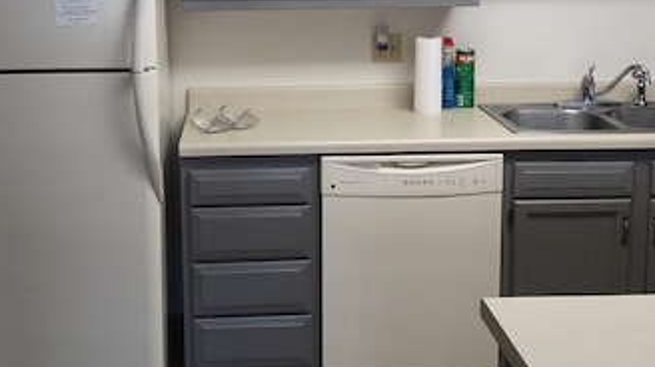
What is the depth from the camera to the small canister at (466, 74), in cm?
330.1
